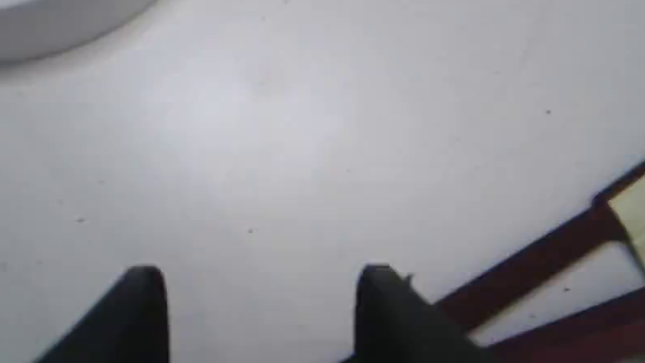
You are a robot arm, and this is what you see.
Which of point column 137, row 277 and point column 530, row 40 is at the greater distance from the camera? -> point column 530, row 40
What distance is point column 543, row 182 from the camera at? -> I'd estimate 19.9 cm.
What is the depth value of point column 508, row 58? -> Approximately 20.4 cm.
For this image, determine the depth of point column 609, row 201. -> That's 19.8 cm.
